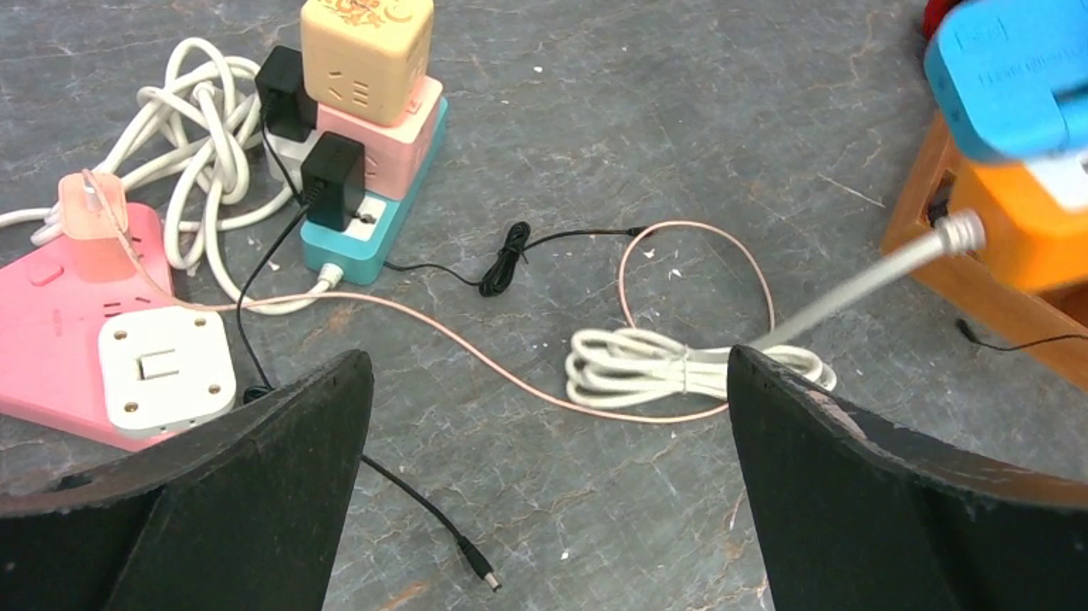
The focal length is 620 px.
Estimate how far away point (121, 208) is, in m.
0.317
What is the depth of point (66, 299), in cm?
32.0
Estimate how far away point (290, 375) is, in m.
0.367
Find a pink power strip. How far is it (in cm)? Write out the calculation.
Pixel: (24, 318)
Edges: (39, 422), (80, 278)
Span in pixels = sqrt((80 - 39)^2 + (422 - 278)^2) = 150 px
Actual span ≈ 7.6 cm
Depth = focal length * actual span / span in pixels = 620 * 7.6 / 150 = 31.4 cm
